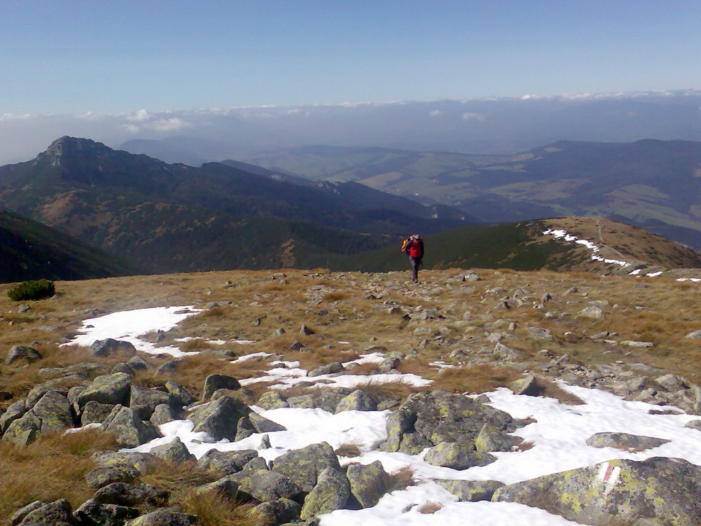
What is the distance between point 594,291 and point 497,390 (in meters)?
12.8

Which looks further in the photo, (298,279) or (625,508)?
(298,279)

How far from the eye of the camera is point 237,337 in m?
17.0

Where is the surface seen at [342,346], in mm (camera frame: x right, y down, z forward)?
(-314, 3125, 15243)

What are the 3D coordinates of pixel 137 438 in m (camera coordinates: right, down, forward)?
(-4.17, 3.45, 7.99)

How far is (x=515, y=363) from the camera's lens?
12.6m

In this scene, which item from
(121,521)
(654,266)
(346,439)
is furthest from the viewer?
(654,266)

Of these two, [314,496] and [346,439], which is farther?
[346,439]

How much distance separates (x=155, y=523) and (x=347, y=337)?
468 inches

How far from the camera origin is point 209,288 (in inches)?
1055

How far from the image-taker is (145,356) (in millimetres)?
14350

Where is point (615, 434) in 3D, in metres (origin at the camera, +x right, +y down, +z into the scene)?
(5.00, 3.25, 7.72)

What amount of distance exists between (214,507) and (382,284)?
21.7 metres

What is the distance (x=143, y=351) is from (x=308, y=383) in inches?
284

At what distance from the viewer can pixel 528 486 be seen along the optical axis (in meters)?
6.17

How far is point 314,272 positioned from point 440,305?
49.4ft

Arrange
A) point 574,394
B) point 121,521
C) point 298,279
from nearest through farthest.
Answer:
point 121,521
point 574,394
point 298,279

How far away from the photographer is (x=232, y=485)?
5.85 metres

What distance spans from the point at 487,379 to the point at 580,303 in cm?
956

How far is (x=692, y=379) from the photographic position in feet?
35.4

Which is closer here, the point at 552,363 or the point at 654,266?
the point at 552,363

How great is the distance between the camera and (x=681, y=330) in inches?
554

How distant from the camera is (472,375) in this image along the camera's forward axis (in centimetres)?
1172
